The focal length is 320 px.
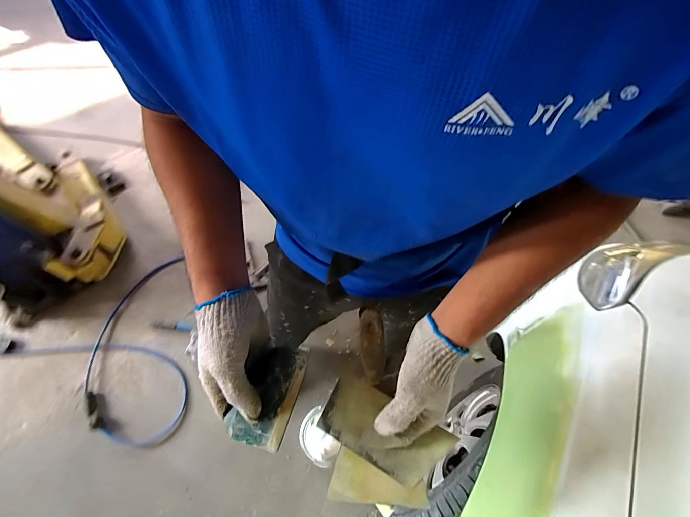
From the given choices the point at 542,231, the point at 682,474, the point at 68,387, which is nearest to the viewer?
the point at 542,231

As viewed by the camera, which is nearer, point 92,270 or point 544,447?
point 544,447

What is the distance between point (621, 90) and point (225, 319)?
1.086 feet

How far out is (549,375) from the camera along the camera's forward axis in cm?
57.4

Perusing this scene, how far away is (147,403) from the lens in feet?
3.845

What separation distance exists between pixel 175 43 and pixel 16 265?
1.352m

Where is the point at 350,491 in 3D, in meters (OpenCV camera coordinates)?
(0.006, 0.261, 0.360)

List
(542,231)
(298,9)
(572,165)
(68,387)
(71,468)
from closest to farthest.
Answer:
(298,9) → (572,165) → (542,231) → (71,468) → (68,387)

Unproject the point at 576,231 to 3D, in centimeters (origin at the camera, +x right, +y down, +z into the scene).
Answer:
(21.9, -2.5, 30.4)

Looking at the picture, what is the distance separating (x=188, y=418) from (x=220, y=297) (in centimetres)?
104.5

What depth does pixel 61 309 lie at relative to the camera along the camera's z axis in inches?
47.13

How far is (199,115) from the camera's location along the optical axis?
25.8 cm

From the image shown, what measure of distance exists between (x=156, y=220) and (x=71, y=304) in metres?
0.442

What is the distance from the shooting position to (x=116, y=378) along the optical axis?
1154 mm

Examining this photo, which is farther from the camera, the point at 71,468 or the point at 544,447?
the point at 71,468

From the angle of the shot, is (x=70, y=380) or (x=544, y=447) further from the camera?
(x=70, y=380)

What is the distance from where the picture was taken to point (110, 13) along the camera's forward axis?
0.193 metres

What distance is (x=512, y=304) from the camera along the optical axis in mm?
320

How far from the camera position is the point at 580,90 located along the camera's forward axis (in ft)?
0.523

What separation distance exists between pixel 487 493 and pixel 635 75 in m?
0.614

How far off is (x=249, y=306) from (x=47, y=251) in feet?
3.763

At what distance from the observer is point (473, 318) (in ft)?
1.039

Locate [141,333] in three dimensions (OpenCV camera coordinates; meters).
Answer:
(-0.774, 0.287, 1.223)
